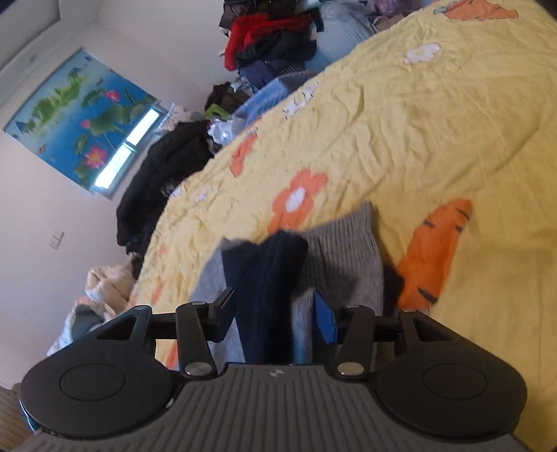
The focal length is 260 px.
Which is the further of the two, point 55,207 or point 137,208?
point 55,207

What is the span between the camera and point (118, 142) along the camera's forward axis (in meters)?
2.08

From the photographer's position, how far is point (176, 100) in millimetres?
2481

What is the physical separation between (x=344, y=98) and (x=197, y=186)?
55.9cm

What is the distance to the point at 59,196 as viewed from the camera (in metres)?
1.71

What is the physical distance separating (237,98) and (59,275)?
2.36 m

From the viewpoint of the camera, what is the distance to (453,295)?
121mm

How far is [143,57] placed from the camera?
2192 mm

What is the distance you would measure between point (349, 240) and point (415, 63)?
27.1 cm

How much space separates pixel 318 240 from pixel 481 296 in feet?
0.48

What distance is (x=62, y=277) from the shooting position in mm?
1680

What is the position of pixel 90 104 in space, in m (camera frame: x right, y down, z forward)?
(-1.850, -1.287, 1.864)

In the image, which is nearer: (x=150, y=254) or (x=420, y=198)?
(x=420, y=198)

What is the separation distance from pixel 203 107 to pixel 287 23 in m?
1.67

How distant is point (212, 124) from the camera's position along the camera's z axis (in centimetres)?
91.2

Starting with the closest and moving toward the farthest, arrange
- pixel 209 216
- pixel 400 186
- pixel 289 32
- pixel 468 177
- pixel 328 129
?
pixel 468 177, pixel 400 186, pixel 328 129, pixel 209 216, pixel 289 32

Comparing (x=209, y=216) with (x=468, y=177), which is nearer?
(x=468, y=177)

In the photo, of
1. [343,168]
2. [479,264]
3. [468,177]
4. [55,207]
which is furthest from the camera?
[55,207]

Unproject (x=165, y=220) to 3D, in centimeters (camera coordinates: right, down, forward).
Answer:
(-38.3, -4.0, 84.8)

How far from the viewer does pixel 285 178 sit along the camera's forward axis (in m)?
0.37

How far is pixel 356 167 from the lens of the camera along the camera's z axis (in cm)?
25.9

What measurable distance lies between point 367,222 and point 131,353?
0.593 feet

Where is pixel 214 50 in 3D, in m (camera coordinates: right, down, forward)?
(-0.618, -1.867, 2.122)
